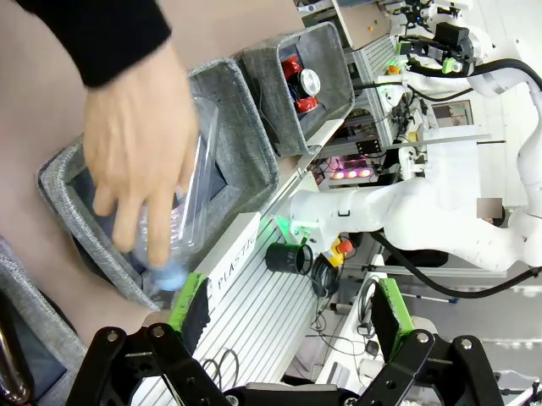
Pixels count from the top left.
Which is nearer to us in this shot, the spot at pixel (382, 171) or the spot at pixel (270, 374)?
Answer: In the comparison between the spot at pixel (382, 171) and the spot at pixel (270, 374), the closer to the camera is the spot at pixel (270, 374).
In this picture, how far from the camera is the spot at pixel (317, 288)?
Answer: The picture puts the spot at pixel (317, 288) at a depth of 39 in.
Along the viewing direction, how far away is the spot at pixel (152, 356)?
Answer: The distance from the camera to the spot at pixel (152, 356) is 4 in.
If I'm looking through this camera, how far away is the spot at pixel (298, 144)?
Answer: The estimated depth of the spot at pixel (298, 144) from the camera is 22 in.
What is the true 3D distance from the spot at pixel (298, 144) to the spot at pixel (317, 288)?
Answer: The distance separating the spot at pixel (298, 144) and the spot at pixel (317, 288) is roughly 24 in.
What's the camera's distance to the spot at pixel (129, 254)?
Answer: Measured from the camera, the spot at pixel (129, 254) is 14 in away.
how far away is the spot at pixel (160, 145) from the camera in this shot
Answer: The picture puts the spot at pixel (160, 145) at a depth of 8 in.
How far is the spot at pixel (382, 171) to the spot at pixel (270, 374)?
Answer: The distance of the spot at pixel (382, 171) from the spot at pixel (270, 374) is about 75 in.
